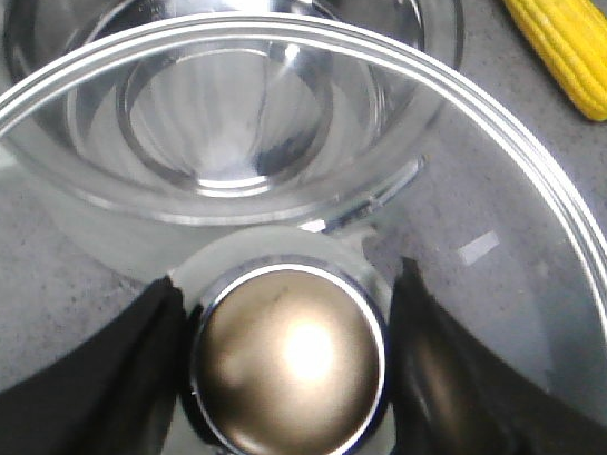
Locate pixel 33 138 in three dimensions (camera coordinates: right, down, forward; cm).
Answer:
(-11.2, -3.7, 22.7)

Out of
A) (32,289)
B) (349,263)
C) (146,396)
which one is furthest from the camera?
(32,289)

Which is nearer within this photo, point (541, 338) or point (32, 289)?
point (32, 289)

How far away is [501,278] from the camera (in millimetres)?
368

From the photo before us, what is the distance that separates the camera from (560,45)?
1.316 ft

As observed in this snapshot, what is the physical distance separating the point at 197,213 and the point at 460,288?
209 mm

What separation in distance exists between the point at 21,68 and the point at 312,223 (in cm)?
16.0

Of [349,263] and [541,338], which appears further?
[541,338]

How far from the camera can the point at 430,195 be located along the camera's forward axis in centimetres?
38.4

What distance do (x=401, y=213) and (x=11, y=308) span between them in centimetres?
25.3

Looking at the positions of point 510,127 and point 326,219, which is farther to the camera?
point 326,219

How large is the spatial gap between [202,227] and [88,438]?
15.1 centimetres

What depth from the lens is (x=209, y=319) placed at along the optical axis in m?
0.111

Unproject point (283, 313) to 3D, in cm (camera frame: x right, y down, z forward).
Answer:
(-0.4, 1.7, 11.2)

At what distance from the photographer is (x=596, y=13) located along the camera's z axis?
1.308 ft

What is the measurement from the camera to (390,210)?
376 mm

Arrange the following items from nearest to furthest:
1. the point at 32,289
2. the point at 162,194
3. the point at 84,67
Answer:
1. the point at 84,67
2. the point at 162,194
3. the point at 32,289

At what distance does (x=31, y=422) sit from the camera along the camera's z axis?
6.8cm

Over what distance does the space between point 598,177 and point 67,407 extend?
1.368ft

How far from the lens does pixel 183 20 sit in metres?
0.172

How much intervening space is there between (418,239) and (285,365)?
0.905 ft

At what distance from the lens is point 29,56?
0.272 metres

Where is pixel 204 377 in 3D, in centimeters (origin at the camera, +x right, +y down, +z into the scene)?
(-1.9, 2.9, 10.8)
